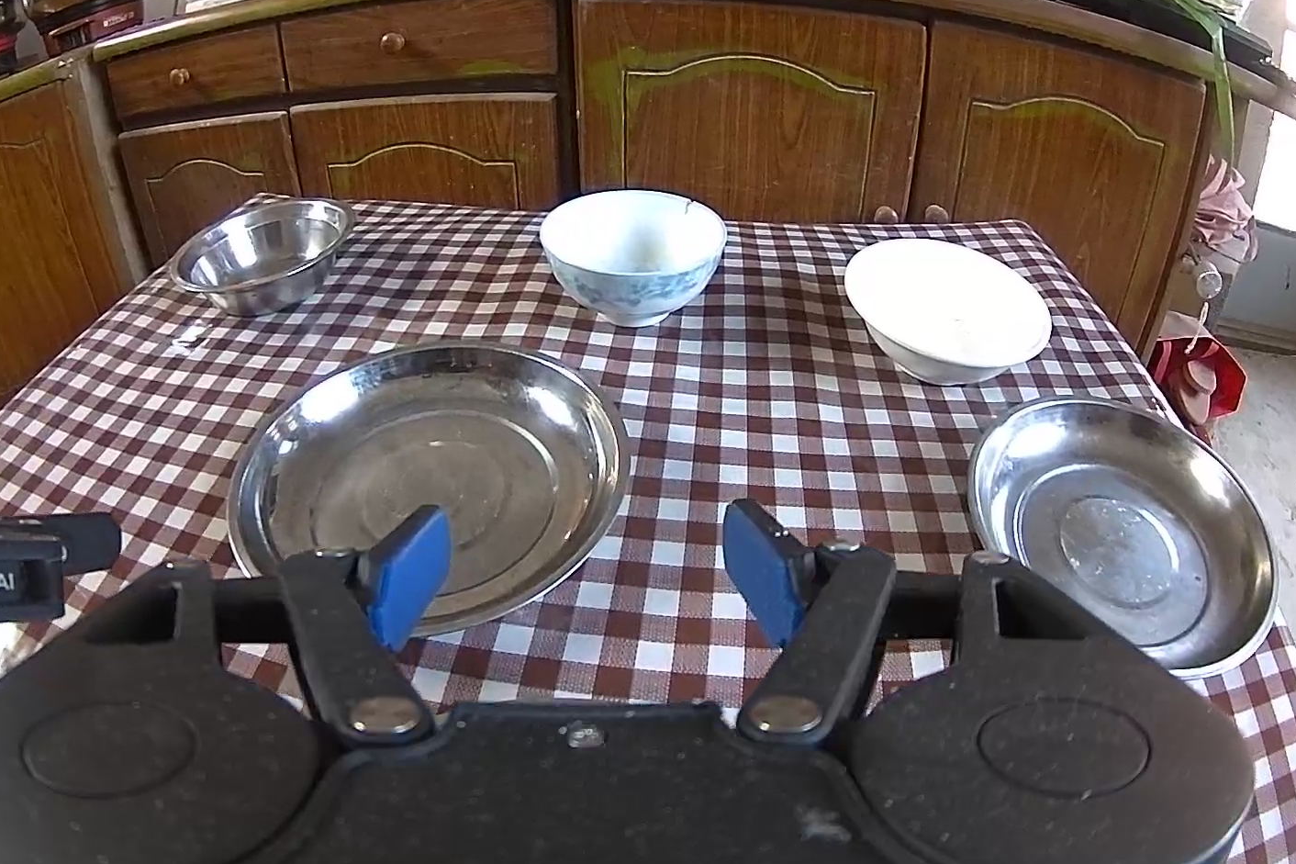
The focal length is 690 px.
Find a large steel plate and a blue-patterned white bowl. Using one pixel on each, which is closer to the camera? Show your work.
Large steel plate: pixel (431, 476), depth ≈ 37.7 cm
Blue-patterned white bowl: pixel (633, 255), depth ≈ 53.2 cm
Depths: 37.7 < 53.2
Answer: large steel plate
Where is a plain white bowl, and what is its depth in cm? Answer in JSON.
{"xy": [950, 301], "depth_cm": 46.2}
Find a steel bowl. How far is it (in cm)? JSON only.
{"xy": [266, 255], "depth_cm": 58.2}
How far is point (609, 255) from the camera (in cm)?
52.6
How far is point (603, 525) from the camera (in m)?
0.31
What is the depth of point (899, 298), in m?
0.47
